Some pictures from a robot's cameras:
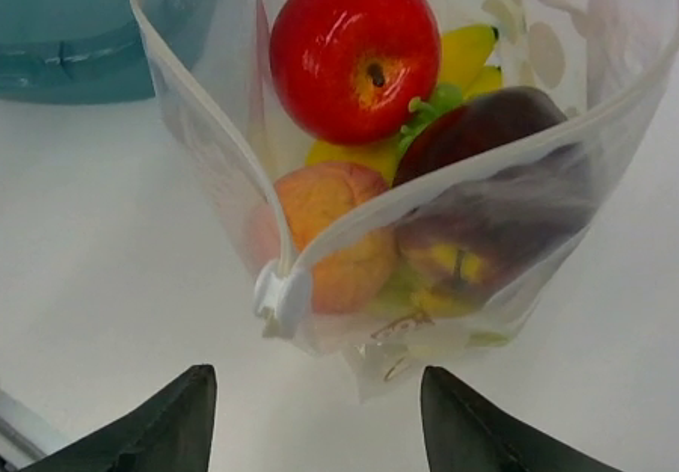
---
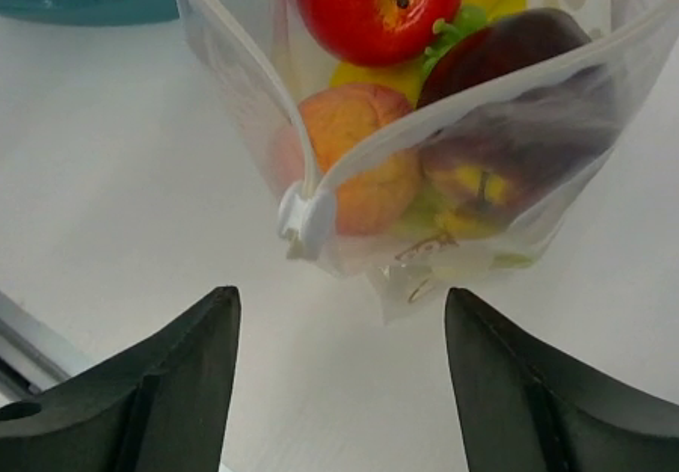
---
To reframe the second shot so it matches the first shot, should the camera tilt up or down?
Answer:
Up
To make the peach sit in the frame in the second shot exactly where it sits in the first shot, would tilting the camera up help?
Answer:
Yes
